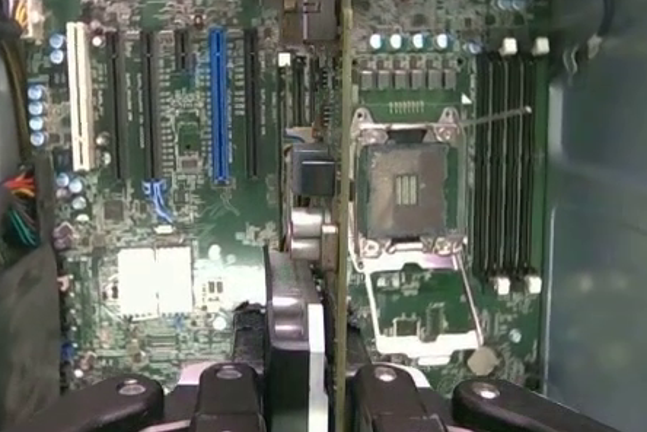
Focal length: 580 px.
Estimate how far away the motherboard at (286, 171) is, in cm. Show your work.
Actual size ~ 30.3 cm
Endpoints: (55, 194), (542, 146)
Size in pixels = sqrt((542 - 55)**2 + (194 - 146)**2) = 489 px
Depth = focal length * actual size / size in pixels = 580 * 30.3 / 489 = 35.9 cm
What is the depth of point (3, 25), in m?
0.288
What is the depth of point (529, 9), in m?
0.354
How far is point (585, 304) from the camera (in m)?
0.327
